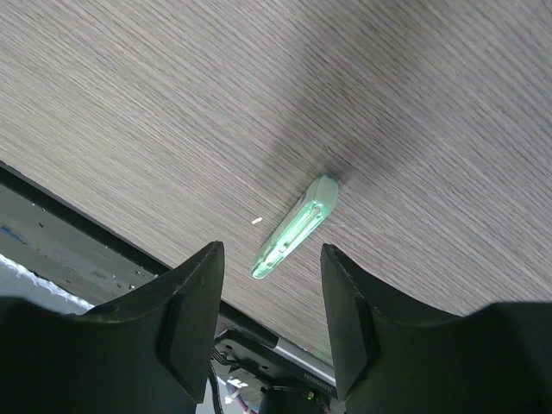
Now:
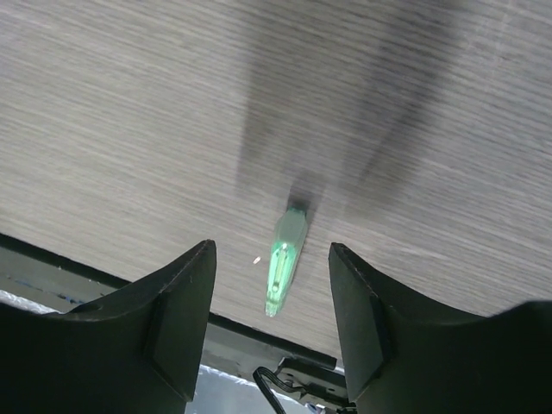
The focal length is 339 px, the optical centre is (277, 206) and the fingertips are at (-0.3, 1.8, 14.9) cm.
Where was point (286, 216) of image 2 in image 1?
[323, 181]
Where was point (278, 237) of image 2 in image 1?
[315, 197]
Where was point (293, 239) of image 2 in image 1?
[329, 200]
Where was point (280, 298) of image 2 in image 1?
[277, 261]
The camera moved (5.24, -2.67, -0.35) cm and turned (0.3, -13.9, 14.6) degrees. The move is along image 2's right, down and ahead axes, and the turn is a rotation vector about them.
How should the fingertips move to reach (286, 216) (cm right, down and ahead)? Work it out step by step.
Same point in image 1: (323, 181)
Lens distortion: small
Without the rotation = (323, 181) rotated by (-0.3, 13.9, -14.6) degrees = (402, 159)
Shift in x = 402 - 286 = 116 px
Pixels from centre = 402 - 277 = 125 px
Depth = (focal length * move right - pixels from centre * move ahead) / shift = (339 * 5.24 - 125 * (-0.35)) / 116 = (1776.36 - (-43.75)) / 116 = 1820.11 / 116 = 15.7 cm
Right of the camera = (x - centre x) * depth / focal length = (286 - 277) * 15.7 / 339 = 0.4 cm
Down from the camera = (y - centre y) * depth / focal length = (216 - 206) * 15.7 / 339 = 0.5 cm
Offset = (right, down, depth) - fingertips = (0.4, 0.5, 15.7) - (-0.3, 1.8, 14.9) = (0.7, -1.3, 0.8) cm
Would the fingertips close on that exact spot? no
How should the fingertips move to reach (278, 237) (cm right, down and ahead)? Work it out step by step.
Same point in image 1: (315, 197)
Lens distortion: small
Without the rotation = (315, 197) rotated by (-0.3, 13.9, -14.6) degrees = (398, 178)
Shift in x = 398 - 278 = 120 px
Pixels from centre = 398 - 277 = 121 px
Depth = (focal length * move right - pixels from centre * move ahead) / shift = (339 * 5.24 - 121 * (-0.35)) / 120 = (1776.36 - (-42.35)) / 120 = 1818.71 / 120 = 15.2 cm
Right of the camera = (x - centre x) * depth / focal length = (278 - 277) * 15.2 / 339 = 0.0 cm
Down from the camera = (y - centre y) * depth / focal length = (237 - 206) * 15.2 / 339 = 1.4 cm
Offset = (right, down, depth) - fingertips = (0.0, 1.4, 15.2) - (-0.3, 1.8, 14.9) = (0.3, -0.4, 0.3) cm
Would the fingertips close on that exact spot? yes
